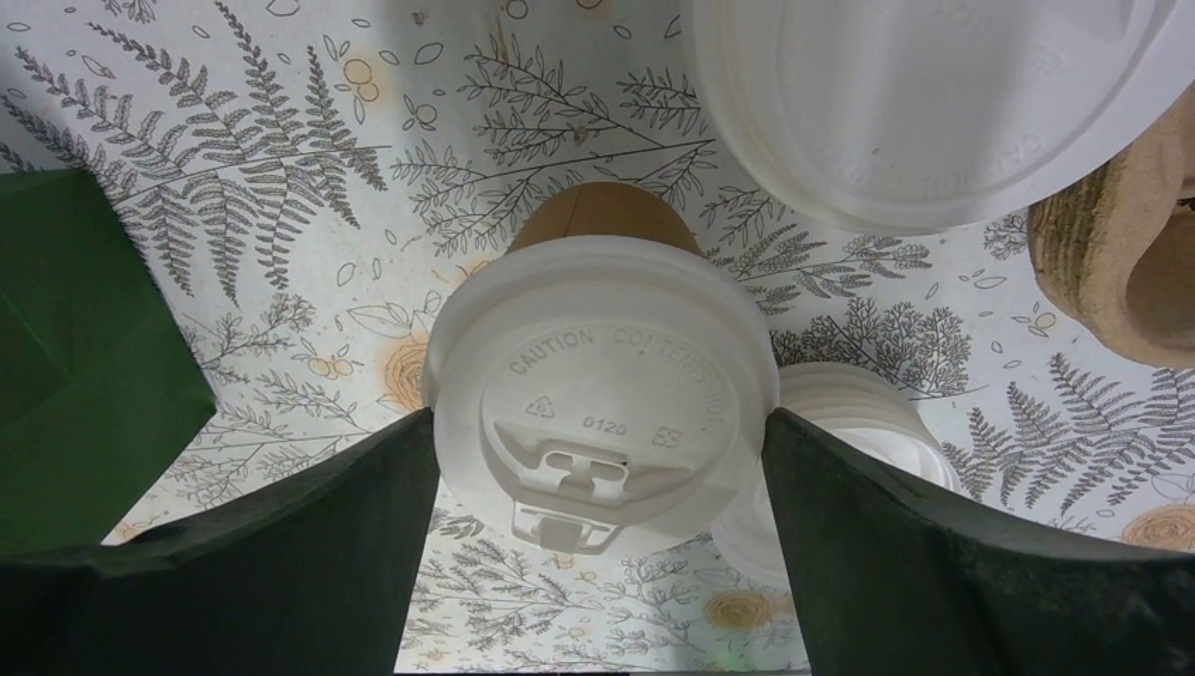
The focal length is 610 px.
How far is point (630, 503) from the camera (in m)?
0.152
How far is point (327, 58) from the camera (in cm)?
19.4
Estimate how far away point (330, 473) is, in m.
0.100
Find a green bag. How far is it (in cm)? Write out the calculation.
Location: (106, 393)
Edges: (107, 203), (107, 533)
Apparent span = 533 - 203 = 330 px
Physical span ≈ 11.9 cm
Distance from the camera = focal length × physical span / apparent span = 610 × 11.9 / 330 = 22.0 cm
